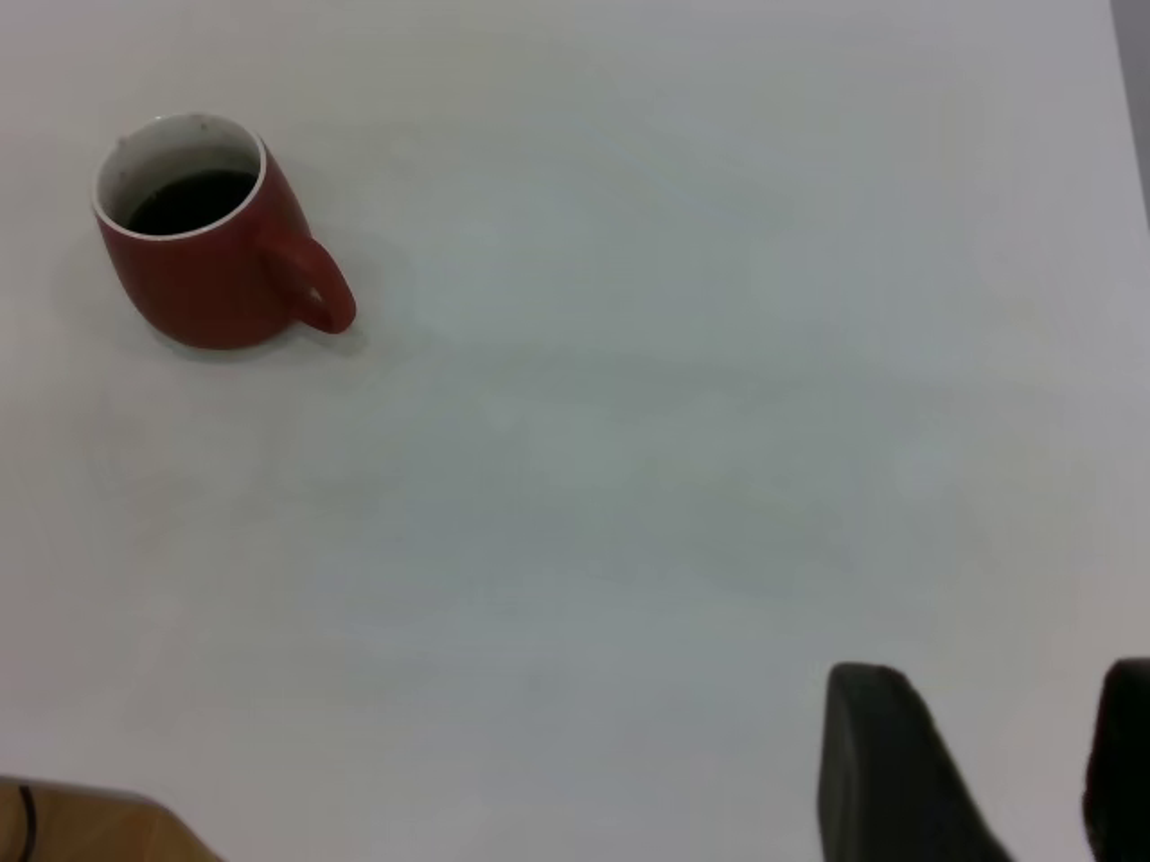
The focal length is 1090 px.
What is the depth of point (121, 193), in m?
0.537
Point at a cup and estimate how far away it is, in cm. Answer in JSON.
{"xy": [200, 290], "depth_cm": 52.9}
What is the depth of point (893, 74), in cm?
68.5
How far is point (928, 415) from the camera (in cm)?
56.6
